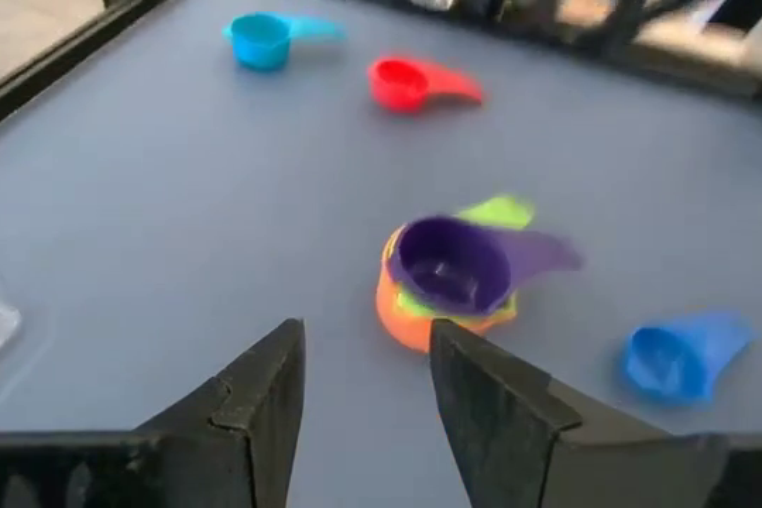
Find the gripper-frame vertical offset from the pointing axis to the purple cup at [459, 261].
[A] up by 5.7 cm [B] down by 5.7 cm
[B] down by 5.7 cm
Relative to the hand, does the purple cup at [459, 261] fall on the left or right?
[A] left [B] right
[B] right
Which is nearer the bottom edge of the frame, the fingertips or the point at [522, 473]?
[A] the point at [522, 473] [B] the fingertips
[A] the point at [522, 473]
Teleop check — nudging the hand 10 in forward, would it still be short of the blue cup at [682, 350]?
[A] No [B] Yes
[A] No
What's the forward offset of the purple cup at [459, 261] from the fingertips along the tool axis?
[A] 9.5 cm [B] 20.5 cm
[B] 20.5 cm
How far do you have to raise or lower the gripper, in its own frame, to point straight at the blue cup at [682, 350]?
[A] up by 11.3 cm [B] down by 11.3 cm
[B] down by 11.3 cm
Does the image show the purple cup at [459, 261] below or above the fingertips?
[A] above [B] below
[A] above
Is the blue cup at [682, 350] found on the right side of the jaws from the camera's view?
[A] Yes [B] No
[A] Yes
